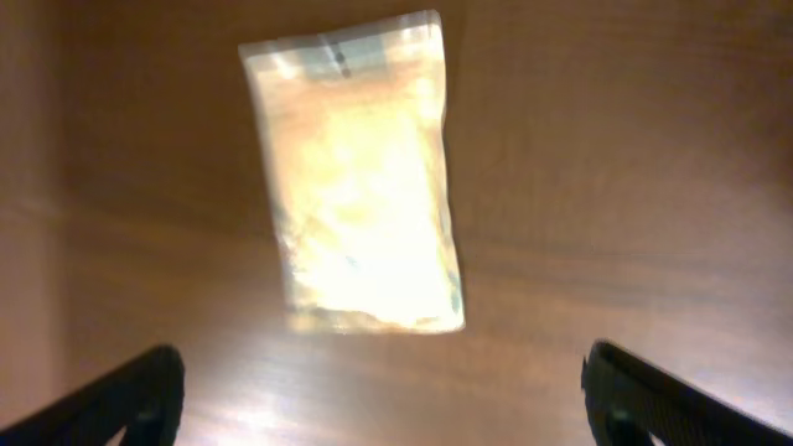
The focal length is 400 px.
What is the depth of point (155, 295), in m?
0.381
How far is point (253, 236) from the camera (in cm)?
34.8
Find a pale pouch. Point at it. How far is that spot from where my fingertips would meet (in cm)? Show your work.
Where the fingertips would meet: at (395, 366), depth ≈ 9.5 cm
Pale pouch: at (348, 84), depth ≈ 29.6 cm
Forward = object depth - fingertip depth = 29.6 - 9.5 = 20.1 cm
Right of the fingertips ≈ -3.6 cm
Down from the fingertips ≈ -13.6 cm
Straight-line distance = sqrt(forward^2 + right^2 + down^2) = sqrt(20.1^2 + (-3.6)^2 + (-13.6)^2) = 24.5 cm
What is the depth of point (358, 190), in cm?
30.8
